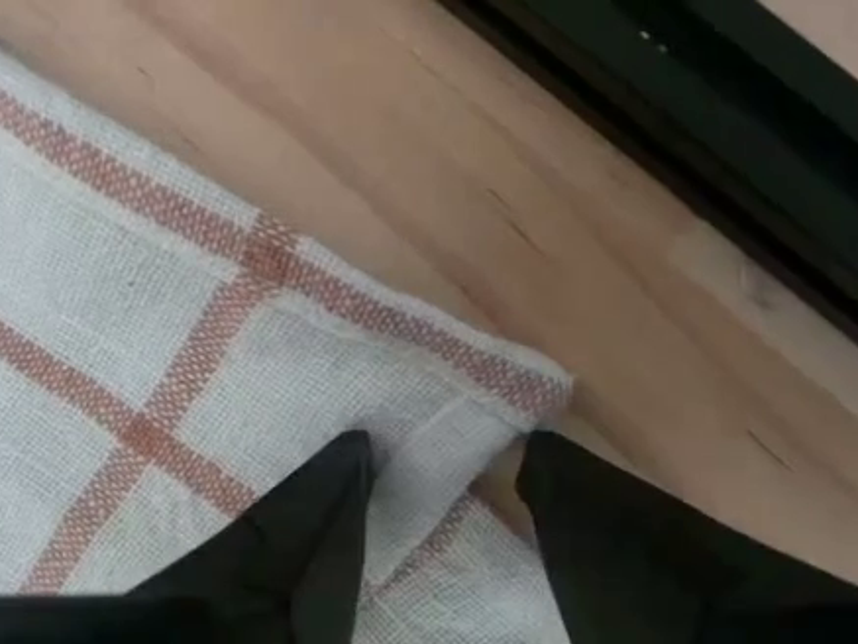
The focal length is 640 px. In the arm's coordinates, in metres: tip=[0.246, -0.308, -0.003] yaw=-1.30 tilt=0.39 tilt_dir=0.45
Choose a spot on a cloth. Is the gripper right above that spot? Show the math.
Cloth: at (75, 346)
Going straight down, the gripper lands at: (458, 463)
Offset right in the picture ≈ -0.078 m
Offset up in the picture ≈ 0.021 m
Picture right, in the arm's axes = (cos(yaw), sin(yaw)) = (cos(-1.30), sin(-1.30)) = (0.267, -0.964)
Picture up, in the arm's axes = (-sin(yaw), cos(yaw)) = (0.964, 0.267)
Move = offset right · picture right + offset up · picture up = -0.078 · (0.267, -0.964) + 0.021 · (0.964, 0.267) = (-0.001, 0.081) m
Target = tip + move = (0.246, -0.308) + (-0.001, 0.081) = (0.245, -0.227) m
Length of the move = √((-0.001)² + 0.081²) = 0.081 m
Lined up (within 0.02 m)? 0.081 ≥ 0.02, so no
